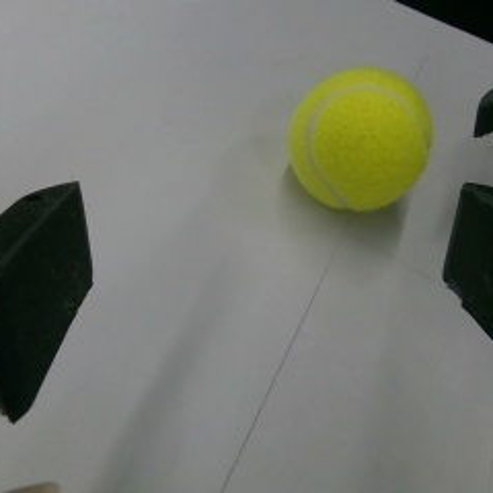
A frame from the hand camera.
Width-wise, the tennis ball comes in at 0.06 m.
